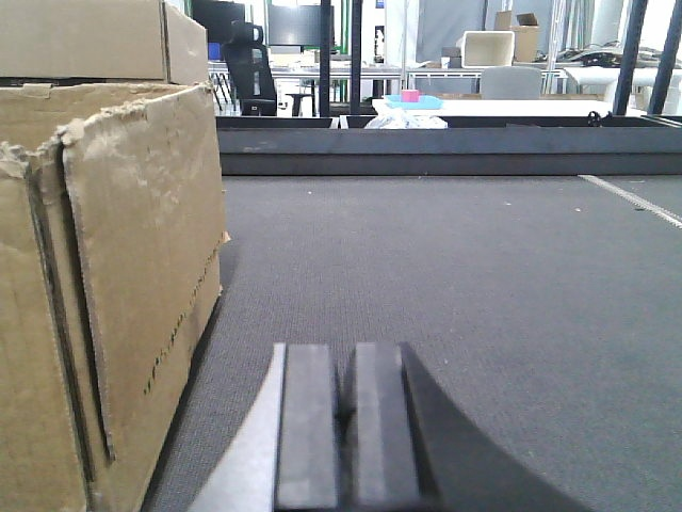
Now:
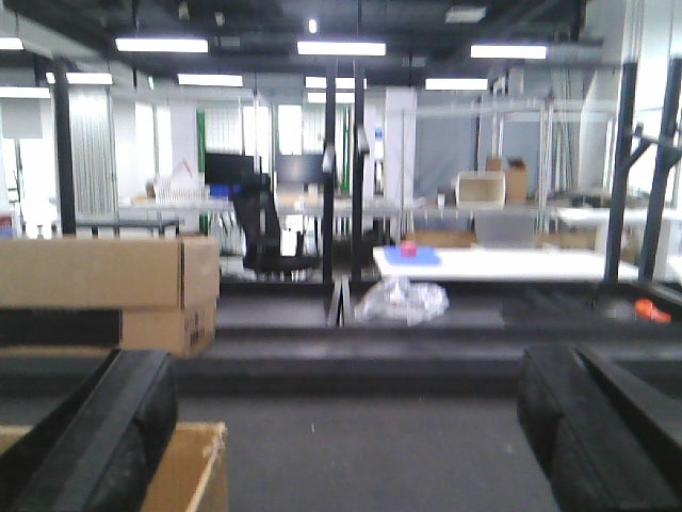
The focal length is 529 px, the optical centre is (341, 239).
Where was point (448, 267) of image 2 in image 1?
[450, 108]
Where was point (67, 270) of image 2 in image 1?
[43, 34]
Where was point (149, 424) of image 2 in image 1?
on the gripper
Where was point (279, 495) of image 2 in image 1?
[277, 229]
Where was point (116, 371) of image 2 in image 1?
on the gripper
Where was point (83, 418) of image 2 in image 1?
on the gripper
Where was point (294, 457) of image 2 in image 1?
[291, 208]
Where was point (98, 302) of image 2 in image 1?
[80, 71]
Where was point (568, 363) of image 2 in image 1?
on the gripper
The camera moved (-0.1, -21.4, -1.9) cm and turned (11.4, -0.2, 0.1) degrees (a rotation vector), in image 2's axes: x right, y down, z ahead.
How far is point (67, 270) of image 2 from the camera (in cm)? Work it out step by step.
Match in image 1: (43, 34)
Lens distortion: small
Without the rotation = (43, 34) rotated by (-11.4, 0.2, -0.1) degrees = (61, 149)
Parallax in y = 149 - 270 = -121 px
Pixels from centre = 149 - 239 = -90 px
Depth = (focal length * move down - pixels from centre * move ahead) / parallax = (529 * (-21.4) - (-90) * (-1.9)) / (-121) = (-11320.6 - 171) / (-121) = -11491.6 / (-121) = 95.0 cm
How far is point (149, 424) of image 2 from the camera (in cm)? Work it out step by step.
Match in image 1: it moves with the camera, so can't triangulate
Estimated depth ~ 9.1 cm
